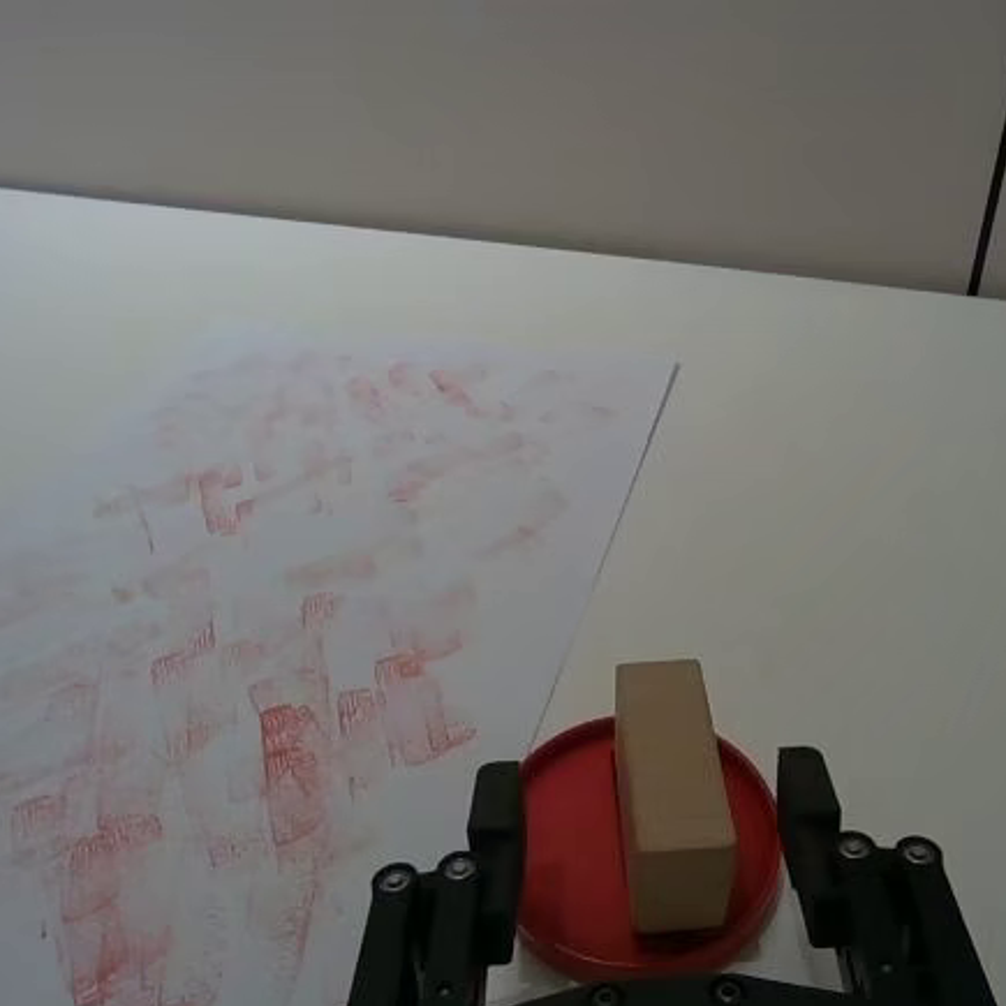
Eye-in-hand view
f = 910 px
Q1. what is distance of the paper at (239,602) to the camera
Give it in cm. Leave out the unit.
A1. 27.4

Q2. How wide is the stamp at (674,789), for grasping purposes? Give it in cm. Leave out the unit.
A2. 2.0

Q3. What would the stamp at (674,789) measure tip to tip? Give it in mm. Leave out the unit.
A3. 52

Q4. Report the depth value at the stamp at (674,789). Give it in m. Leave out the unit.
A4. 0.171

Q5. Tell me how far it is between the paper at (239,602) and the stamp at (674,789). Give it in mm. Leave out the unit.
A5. 166

